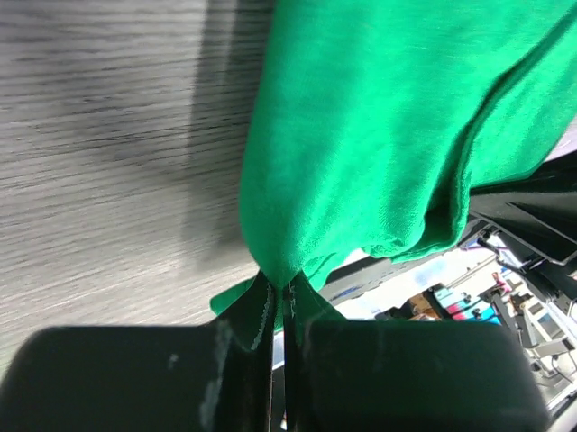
- What's the depth to the spot at pixel (219, 273)? Tell me briefly.
- Depth: 18.0 cm.
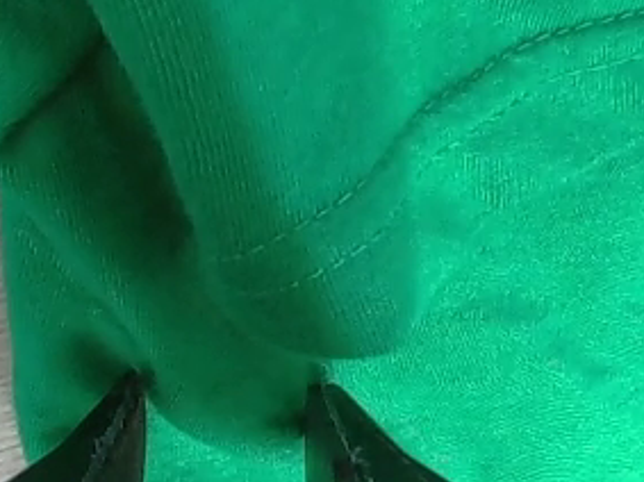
- What's the depth to the spot at pixel (28, 260)? Tell me briefly.
- Depth: 12.3 cm.
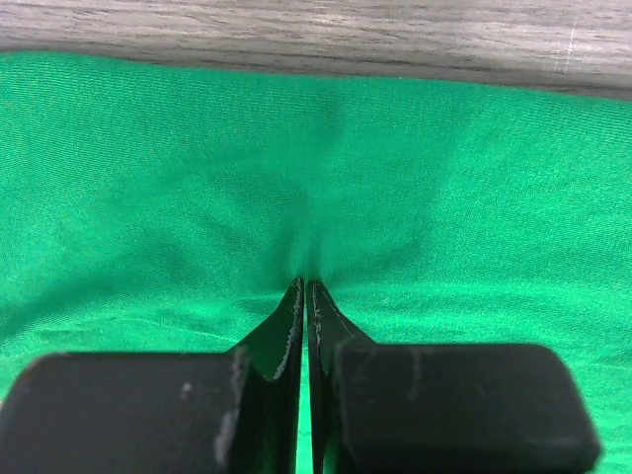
- What's the depth to the spot at pixel (342, 270)? Tell me briefly.
- Depth: 14.4 cm.
